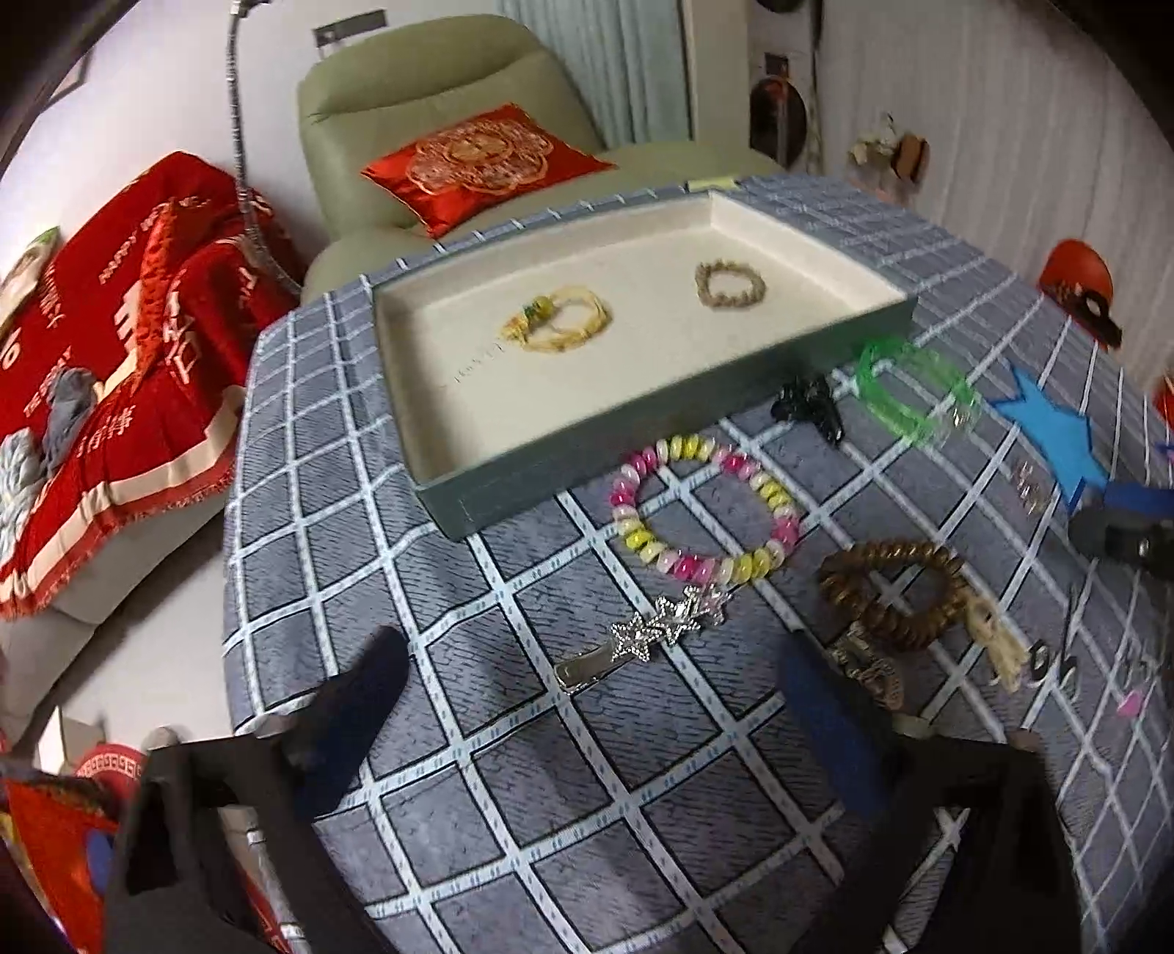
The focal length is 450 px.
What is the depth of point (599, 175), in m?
0.745
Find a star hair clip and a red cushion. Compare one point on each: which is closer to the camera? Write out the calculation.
Star hair clip: at (670, 621), depth ≈ 14.6 cm
Red cushion: at (462, 170), depth ≈ 69.8 cm
Comparison: 14.6 < 69.8
Answer: star hair clip
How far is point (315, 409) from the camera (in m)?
0.237
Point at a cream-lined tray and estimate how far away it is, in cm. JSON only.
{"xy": [499, 425], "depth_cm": 20.6}
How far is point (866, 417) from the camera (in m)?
0.192
